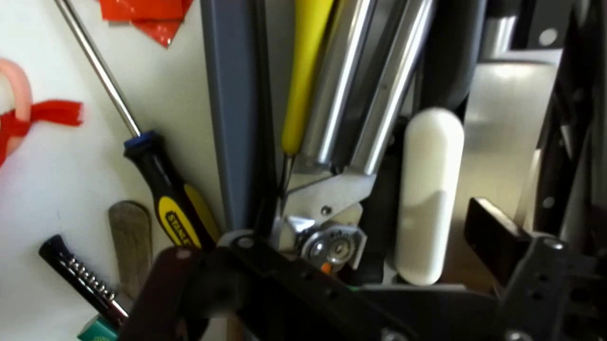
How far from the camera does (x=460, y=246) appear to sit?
0.213 meters

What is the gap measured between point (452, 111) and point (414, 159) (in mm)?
33

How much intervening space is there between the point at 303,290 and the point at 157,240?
20.0cm

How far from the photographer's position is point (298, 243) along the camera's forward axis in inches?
7.44

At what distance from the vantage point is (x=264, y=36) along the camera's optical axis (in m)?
0.187

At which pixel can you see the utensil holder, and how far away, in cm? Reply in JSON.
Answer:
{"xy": [233, 119], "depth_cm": 17.2}

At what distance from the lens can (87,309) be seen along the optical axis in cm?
27.7

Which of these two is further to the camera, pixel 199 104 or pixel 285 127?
pixel 199 104

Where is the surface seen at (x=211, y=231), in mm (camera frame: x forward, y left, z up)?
(229, 62, -39)

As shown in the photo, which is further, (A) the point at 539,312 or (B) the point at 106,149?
(B) the point at 106,149

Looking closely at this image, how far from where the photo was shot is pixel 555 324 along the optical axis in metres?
0.073

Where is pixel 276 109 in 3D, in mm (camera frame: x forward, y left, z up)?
(204, 17, 37)

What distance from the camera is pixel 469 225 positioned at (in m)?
0.157

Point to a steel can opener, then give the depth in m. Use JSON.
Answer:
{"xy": [327, 190], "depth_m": 0.182}

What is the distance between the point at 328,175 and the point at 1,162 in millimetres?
210

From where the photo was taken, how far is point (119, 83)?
210 mm

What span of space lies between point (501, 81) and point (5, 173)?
0.307 metres

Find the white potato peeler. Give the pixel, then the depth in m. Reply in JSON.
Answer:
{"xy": [429, 198], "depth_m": 0.180}

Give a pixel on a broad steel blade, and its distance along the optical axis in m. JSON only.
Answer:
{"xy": [508, 109], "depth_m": 0.177}

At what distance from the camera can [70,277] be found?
0.250 meters

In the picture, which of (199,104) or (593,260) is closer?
(593,260)
